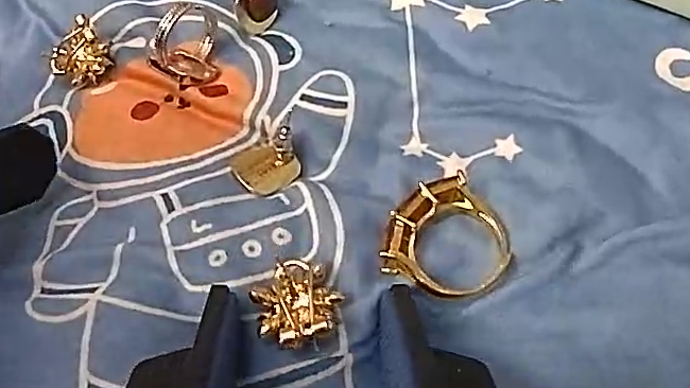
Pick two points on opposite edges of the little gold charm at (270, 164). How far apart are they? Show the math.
Physical span ≈ 1.4 cm
Endpoints: (243, 186), (293, 147)
Span in the image = sqrt((293 - 243)^2 + (186 - 147)^2) = 63 px
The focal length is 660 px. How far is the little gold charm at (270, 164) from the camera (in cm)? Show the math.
Depth = focal length * physical span / span in the image = 660 * 1.4 / 63 = 14.7 cm
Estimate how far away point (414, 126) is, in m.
0.146
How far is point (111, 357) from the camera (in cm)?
11.7
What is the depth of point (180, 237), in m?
0.135
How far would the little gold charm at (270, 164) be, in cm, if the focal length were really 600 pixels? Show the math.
Depth = focal length * physical span / span in the image = 600 * 1.4 / 63 = 13.3 cm
